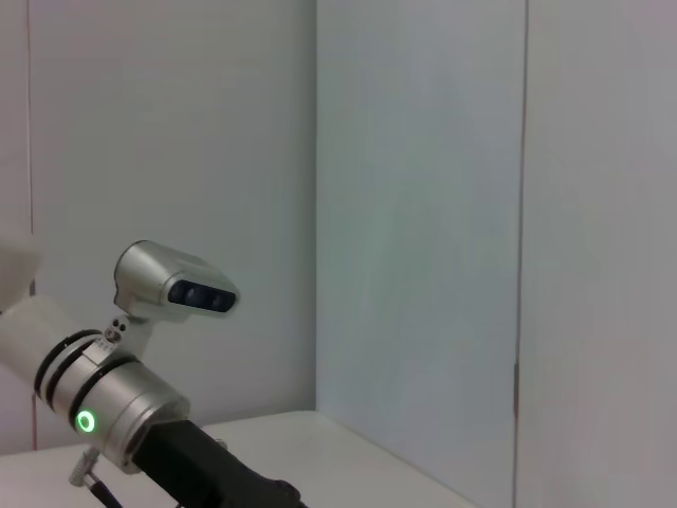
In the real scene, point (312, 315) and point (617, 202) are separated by 52.8cm, point to point.
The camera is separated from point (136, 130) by 80.3cm.
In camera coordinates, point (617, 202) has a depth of 54.2cm.
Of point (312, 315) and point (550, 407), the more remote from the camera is point (312, 315).
